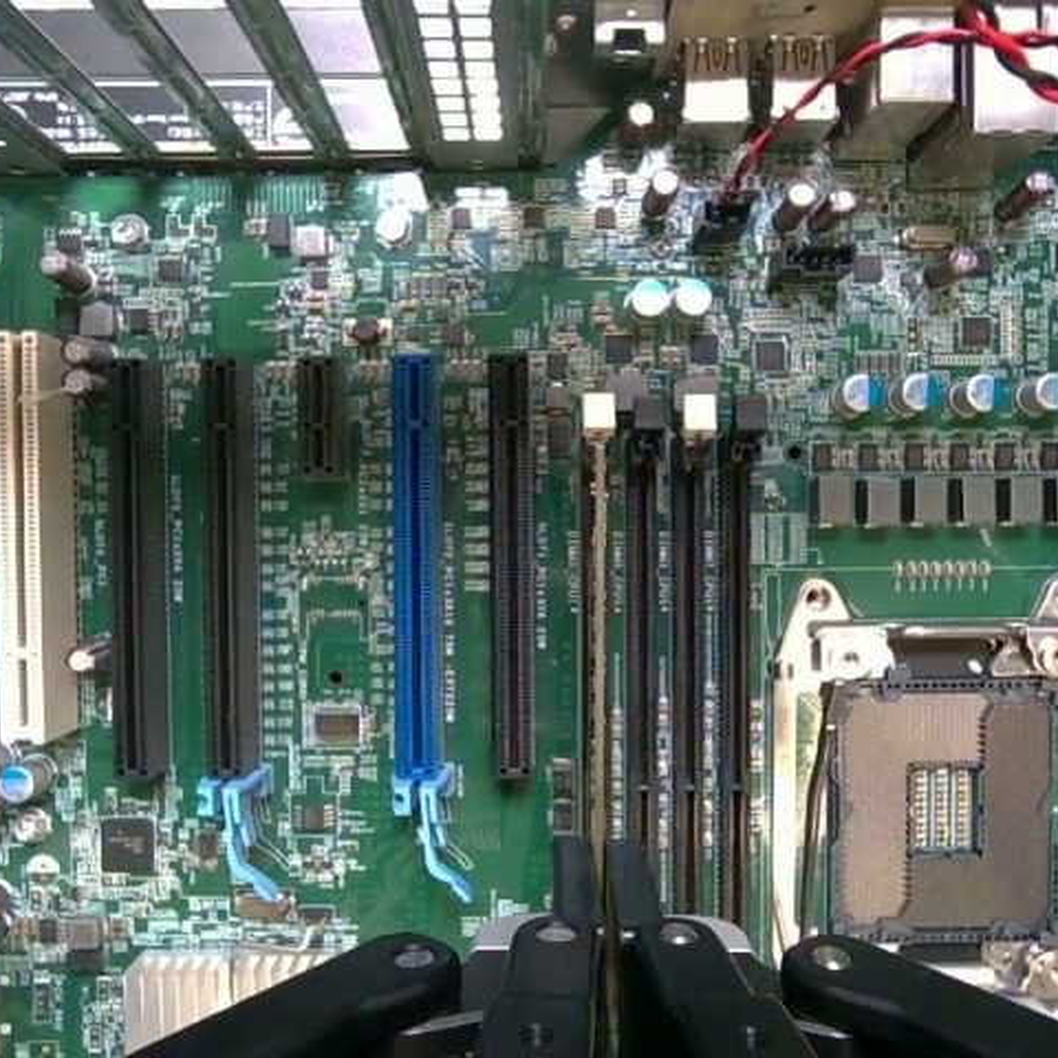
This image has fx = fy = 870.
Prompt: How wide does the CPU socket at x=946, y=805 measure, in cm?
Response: Something like 5.0 cm.

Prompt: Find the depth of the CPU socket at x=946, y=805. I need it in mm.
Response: It's about 193 mm away.

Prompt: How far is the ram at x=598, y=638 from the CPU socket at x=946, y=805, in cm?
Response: ~8.7 cm

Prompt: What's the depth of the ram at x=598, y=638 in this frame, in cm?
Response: About 19.0 cm from the camera.

